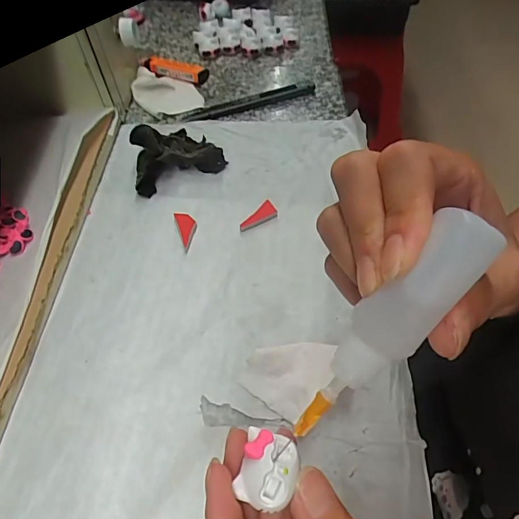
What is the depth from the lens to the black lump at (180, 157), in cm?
38.3
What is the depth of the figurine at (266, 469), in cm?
15.2
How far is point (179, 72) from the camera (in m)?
0.479
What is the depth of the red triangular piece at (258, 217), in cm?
34.7
